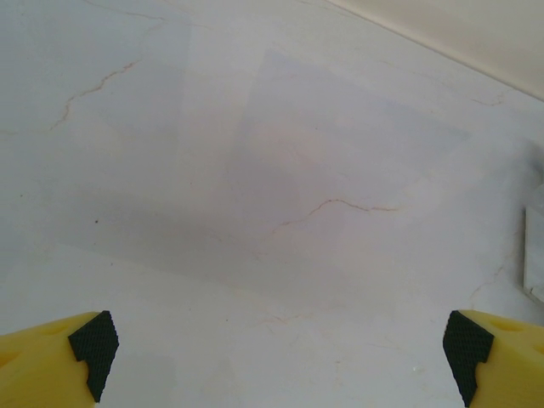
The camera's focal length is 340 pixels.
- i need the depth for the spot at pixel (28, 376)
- Along the camera's viewing axis, the spot at pixel (28, 376) is 0.063 m out.
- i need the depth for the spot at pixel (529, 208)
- Along the camera's viewing axis, the spot at pixel (529, 208) is 0.358 m out.
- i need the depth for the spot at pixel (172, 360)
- Along the camera's viewing axis, the spot at pixel (172, 360) is 0.202 m out.
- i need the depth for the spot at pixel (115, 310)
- Along the camera's viewing axis, the spot at pixel (115, 310) is 0.204 m out.
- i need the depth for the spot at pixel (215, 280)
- Along the camera's viewing axis, the spot at pixel (215, 280) is 0.231 m out.
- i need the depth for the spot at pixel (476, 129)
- Along the camera's viewing axis, the spot at pixel (476, 129) is 0.410 m out.
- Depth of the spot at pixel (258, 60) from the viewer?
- The estimated depth of the spot at pixel (258, 60) from the camera is 0.340 m.
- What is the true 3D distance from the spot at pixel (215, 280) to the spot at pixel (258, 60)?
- The real-world distance between the spot at pixel (215, 280) and the spot at pixel (258, 60) is approximately 0.229 m.
